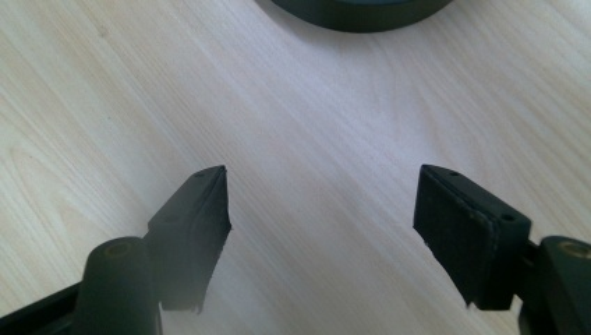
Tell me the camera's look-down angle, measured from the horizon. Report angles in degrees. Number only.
89
